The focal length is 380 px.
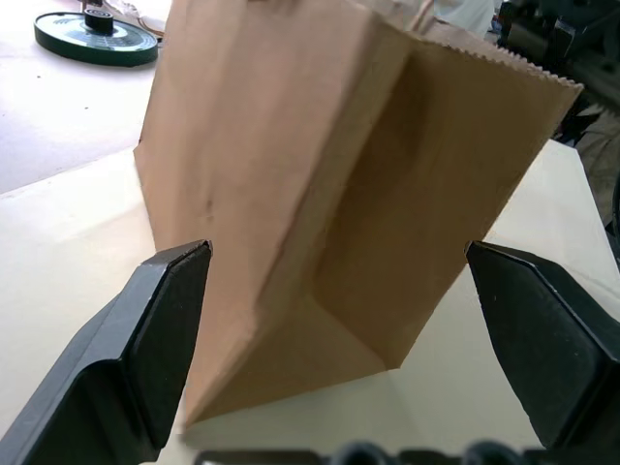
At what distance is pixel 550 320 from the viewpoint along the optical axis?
2.81 inches

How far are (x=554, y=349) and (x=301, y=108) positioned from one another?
73mm

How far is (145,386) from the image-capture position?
64mm

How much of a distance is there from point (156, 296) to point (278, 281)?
3.8 centimetres

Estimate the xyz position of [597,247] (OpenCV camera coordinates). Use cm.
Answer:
(27.9, 0.8, 36.4)

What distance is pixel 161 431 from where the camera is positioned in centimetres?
7.0

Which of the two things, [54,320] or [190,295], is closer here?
[190,295]

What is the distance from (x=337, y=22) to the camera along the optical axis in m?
0.081

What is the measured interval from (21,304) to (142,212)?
0.270 ft

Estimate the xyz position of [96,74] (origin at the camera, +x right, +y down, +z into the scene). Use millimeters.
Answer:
(-187, -146, 335)

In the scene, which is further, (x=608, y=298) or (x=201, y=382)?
(x=608, y=298)

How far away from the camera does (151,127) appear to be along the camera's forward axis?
0.229 metres

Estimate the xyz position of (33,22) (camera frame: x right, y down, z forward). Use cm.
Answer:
(-26.8, -21.2, 36.9)

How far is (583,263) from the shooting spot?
1.096 ft

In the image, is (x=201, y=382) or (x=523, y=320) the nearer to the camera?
(x=523, y=320)

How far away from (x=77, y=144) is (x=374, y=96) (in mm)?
245

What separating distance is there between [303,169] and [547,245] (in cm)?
33.2

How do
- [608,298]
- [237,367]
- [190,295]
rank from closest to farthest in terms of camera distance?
[190,295]
[237,367]
[608,298]

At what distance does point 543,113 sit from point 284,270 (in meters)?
0.088

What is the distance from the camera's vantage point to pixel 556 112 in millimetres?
111

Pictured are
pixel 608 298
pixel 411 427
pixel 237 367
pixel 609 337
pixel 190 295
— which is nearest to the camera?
pixel 609 337

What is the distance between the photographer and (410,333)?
17.0 centimetres

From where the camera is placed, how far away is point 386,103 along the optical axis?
0.083 meters
